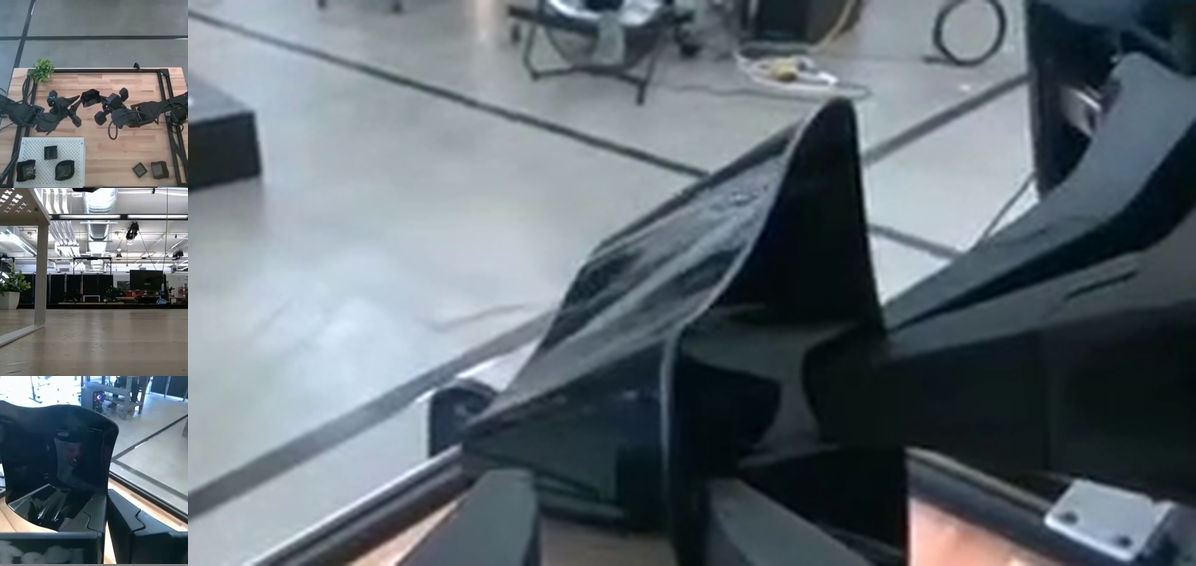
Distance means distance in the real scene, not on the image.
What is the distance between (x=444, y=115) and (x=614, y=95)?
0.691 metres

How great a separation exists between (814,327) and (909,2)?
18.285 ft

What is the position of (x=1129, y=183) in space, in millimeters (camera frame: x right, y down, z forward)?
(69, -16, 192)

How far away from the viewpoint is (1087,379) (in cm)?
17.8

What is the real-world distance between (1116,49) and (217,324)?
263.3 centimetres

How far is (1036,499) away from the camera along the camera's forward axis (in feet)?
2.312

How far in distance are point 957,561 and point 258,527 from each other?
1.589 m

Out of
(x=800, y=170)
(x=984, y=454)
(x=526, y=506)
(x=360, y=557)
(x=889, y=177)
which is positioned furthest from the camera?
(x=889, y=177)

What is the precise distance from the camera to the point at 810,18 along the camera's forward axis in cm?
472.7

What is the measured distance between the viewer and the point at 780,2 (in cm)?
472.4

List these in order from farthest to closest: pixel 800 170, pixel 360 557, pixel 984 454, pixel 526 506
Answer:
1. pixel 360 557
2. pixel 984 454
3. pixel 800 170
4. pixel 526 506

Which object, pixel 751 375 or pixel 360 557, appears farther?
pixel 360 557

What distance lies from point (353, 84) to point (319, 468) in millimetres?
2481

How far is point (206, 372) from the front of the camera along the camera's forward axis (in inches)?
93.08

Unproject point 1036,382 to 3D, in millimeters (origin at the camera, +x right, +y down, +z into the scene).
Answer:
(51, 15, 178)

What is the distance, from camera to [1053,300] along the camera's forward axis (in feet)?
0.586

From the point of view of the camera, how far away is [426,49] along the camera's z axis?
467.5 centimetres

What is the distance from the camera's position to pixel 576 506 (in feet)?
0.426

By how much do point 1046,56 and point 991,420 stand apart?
0.351 ft

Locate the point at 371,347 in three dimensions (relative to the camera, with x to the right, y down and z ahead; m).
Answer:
(-0.750, 0.152, 2.516)

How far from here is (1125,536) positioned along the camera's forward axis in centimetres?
66.1

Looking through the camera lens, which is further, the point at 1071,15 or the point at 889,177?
the point at 889,177

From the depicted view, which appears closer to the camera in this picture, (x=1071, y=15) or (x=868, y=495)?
(x=868, y=495)
